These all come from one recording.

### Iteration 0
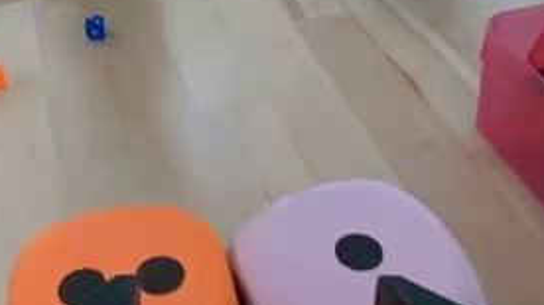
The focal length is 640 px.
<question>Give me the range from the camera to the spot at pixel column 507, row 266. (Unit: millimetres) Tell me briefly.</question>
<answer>About 330mm.</answer>
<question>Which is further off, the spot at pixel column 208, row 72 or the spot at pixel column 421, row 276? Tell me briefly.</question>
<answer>The spot at pixel column 208, row 72.</answer>
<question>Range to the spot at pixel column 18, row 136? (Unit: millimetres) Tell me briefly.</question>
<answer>I'd estimate 393mm.</answer>
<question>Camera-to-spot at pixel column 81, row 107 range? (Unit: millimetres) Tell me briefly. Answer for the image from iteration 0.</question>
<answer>About 416mm.</answer>
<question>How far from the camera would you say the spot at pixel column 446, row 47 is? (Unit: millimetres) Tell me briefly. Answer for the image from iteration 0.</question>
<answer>Around 473mm.</answer>

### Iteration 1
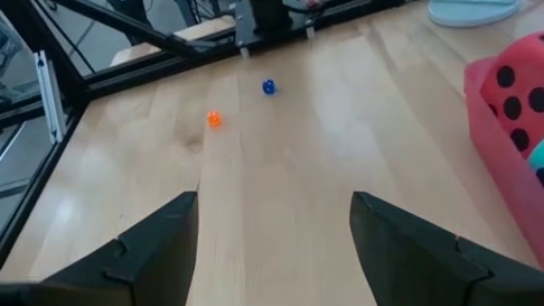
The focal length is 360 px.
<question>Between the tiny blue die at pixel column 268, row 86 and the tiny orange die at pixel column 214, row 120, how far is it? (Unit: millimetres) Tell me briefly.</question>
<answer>About 84mm apart.</answer>
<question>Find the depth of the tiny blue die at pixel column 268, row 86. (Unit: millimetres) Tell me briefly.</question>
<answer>Somewhere near 475mm.</answer>
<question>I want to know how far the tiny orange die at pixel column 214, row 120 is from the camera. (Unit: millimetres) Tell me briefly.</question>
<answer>I'd estimate 458mm.</answer>
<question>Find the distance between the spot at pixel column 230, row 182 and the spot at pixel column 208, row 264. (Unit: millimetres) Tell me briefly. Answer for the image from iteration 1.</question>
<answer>About 93mm, straight-line.</answer>
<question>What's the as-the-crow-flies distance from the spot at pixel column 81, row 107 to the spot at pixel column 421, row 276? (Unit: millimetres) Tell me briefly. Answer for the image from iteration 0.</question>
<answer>Best guess: 272mm.</answer>
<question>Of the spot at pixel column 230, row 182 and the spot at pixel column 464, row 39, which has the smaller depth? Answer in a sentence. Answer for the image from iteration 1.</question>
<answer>The nearer one is the spot at pixel column 230, row 182.</answer>
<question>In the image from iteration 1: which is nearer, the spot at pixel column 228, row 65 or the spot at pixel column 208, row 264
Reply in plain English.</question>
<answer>The spot at pixel column 208, row 264, by the look of it.</answer>
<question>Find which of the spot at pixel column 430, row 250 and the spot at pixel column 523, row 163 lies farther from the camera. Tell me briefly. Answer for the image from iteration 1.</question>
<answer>The spot at pixel column 523, row 163.</answer>
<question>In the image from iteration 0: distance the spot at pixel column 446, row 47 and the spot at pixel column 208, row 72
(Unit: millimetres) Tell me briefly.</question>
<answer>Straight line: 170mm.</answer>
